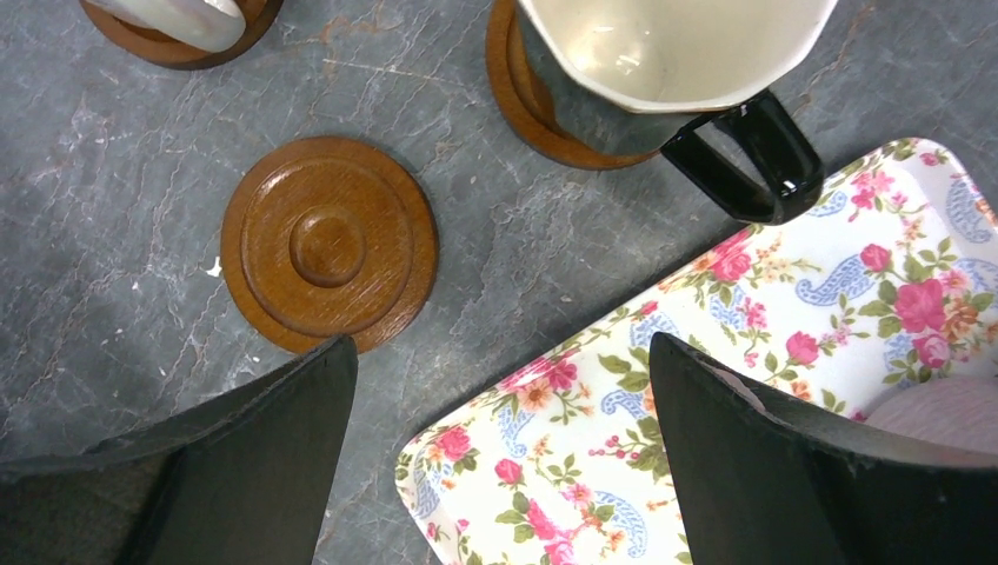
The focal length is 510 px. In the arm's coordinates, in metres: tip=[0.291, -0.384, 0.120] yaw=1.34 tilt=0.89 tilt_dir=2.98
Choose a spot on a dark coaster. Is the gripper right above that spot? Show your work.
Dark coaster: at (513, 90)
Going straight down, the gripper lands at: (521, 321)
Gap right in the picture ≈ -0.001 m
Gap up in the picture ≈ 0.109 m
Picture right, in the arm's axes = (cos(yaw), sin(yaw)) = (cos(1.34), sin(1.34)) = (0.229, 0.973)
Picture up, in the arm's axes = (-sin(yaw), cos(yaw)) = (-0.973, 0.229)
Move = gap right × picture right + gap up × picture up = -0.001 × (0.229, 0.973) + 0.109 × (-0.973, 0.229) = (-0.106, 0.024) m
Target = tip + move = (0.291, -0.384) + (-0.106, 0.024) = (0.185, -0.360) m
Length of the move = √((-0.106)² + 0.024²) = 0.109 m
Lined up (within 0.02 m)? 0.109 ≥ 0.02, so no
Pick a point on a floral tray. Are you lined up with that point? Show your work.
Floral tray: at (753, 353)
Going straight down, the gripper lands at: (521, 321)
Gap right in the picture ≈ 0.112 m
Gap up in the picture ≈ -0.016 m
Picture right, in the arm's axes = (cos(yaw), sin(yaw)) = (cos(1.34), sin(1.34)) = (0.229, 0.973)
Picture up, in the arm's axes = (-sin(yaw), cos(yaw)) = (-0.973, 0.229)
Move = gap right × picture right + gap up × picture up = 0.112 × (0.229, 0.973) + (-0.016) × (-0.973, 0.229) = (0.041, 0.105) m
Target = tip + move = (0.291, -0.384) + (0.041, 0.105) = (0.332, -0.279) m
Length of the move = √(0.041² + 0.105²) = 0.113 m
Lined up (within 0.02 m)? 0.113 ≥ 0.02, so no
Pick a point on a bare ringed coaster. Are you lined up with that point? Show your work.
Bare ringed coaster: at (327, 246)
Going straight down, the gripper lands at: (521, 321)
Gap right in the picture ≈ -0.096 m
Gap up in the picture ≈ 0.038 m
Picture right, in the arm's axes = (cos(yaw), sin(yaw)) = (cos(1.34), sin(1.34)) = (0.229, 0.973)
Picture up, in the arm's axes = (-sin(yaw), cos(yaw)) = (-0.973, 0.229)
Move = gap right × picture right + gap up × picture up = -0.096 × (0.229, 0.973) + 0.038 × (-0.973, 0.229) = (-0.059, -0.085) m
Target = tip + move = (0.291, -0.384) + (-0.059, -0.085) = (0.232, -0.469) m
Length of the move = √((-0.059)² + (-0.085)²) = 0.103 m
Lined up (within 0.02 m)? 0.103 ≥ 0.02, so no
